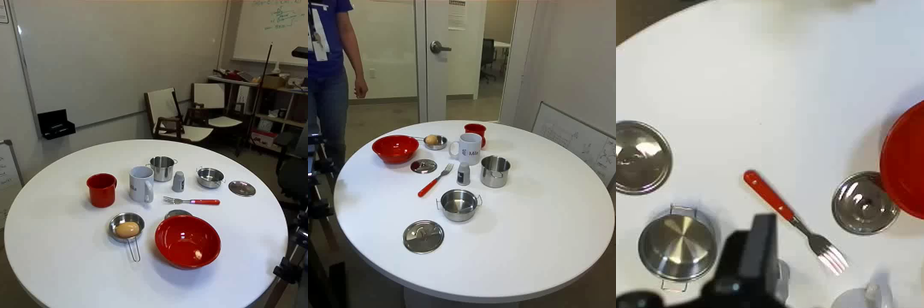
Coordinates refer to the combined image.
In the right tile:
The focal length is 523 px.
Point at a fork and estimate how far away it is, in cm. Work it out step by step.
Position in the image: (790, 215)
Edges: (745, 171), (843, 270)
Size in the image = √((843 - 745)² + (270 - 171)²) = 139 px
Real size ≈ 19.9 cm
Distance = focal length · real size / size in the image = 523 · 19.9 / 139 = 74.9 cm
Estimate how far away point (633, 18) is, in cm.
138.4
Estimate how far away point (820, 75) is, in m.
0.641
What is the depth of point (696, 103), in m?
0.644
